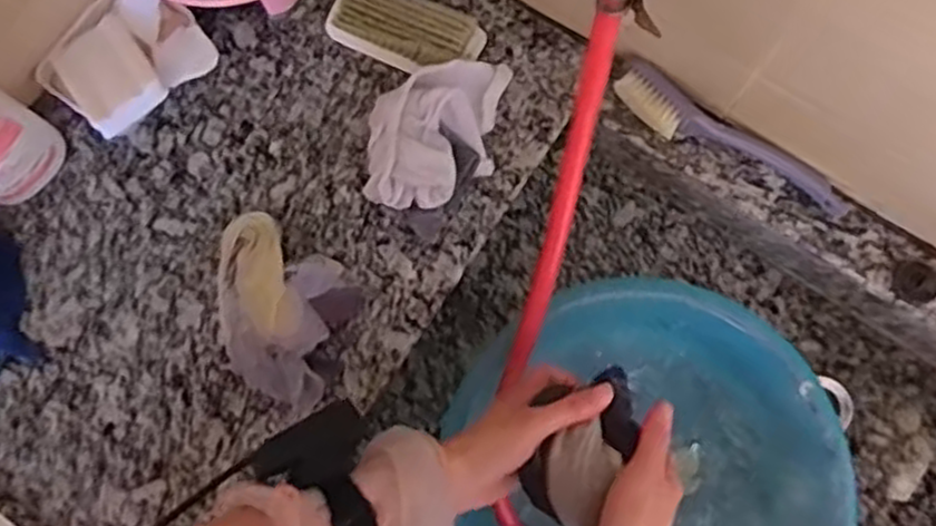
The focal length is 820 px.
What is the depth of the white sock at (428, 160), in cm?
69.3
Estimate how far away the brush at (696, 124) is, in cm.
70.7
